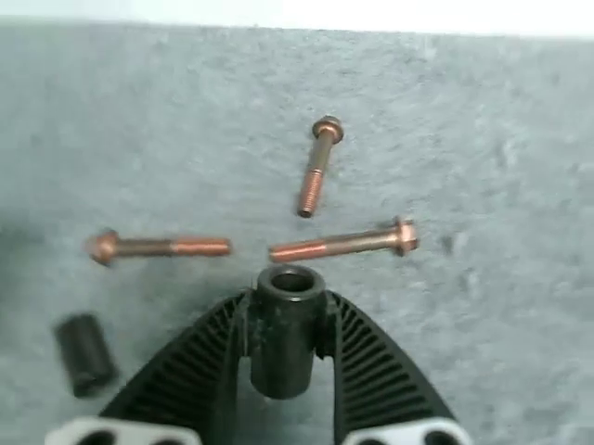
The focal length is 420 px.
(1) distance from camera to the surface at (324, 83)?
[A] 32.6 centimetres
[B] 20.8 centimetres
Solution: A
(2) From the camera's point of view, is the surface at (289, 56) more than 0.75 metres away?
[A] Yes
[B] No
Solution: B
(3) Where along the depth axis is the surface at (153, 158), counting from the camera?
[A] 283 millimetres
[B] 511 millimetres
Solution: A
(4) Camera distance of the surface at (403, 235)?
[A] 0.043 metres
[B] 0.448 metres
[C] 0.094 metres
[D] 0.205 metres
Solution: D
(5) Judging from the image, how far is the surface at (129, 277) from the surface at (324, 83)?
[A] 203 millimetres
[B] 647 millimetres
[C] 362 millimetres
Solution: A
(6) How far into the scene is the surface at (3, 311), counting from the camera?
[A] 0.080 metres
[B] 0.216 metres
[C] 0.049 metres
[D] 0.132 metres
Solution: B
